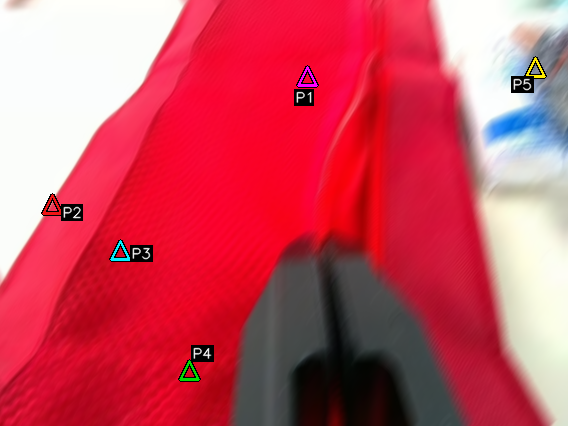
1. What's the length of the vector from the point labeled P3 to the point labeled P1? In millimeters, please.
116 mm
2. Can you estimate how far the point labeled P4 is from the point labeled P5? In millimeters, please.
192 mm
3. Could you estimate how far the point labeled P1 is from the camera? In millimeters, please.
171 mm
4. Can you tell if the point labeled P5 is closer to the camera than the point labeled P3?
nope
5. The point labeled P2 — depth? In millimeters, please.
152 mm
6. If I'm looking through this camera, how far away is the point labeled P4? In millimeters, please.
99 mm
